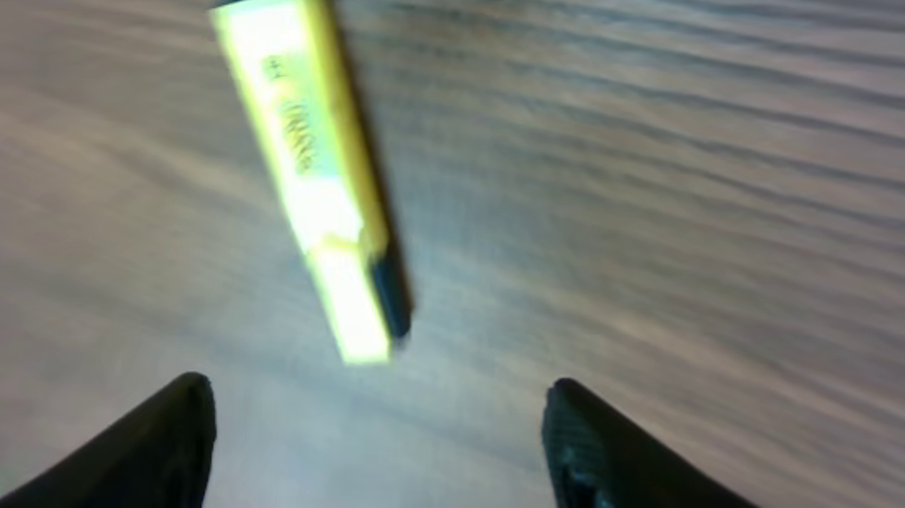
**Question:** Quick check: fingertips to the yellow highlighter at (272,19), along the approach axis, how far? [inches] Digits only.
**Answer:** 2.4

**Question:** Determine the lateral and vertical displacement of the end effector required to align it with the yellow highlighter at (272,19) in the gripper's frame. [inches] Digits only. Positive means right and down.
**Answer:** -1.0, -2.3

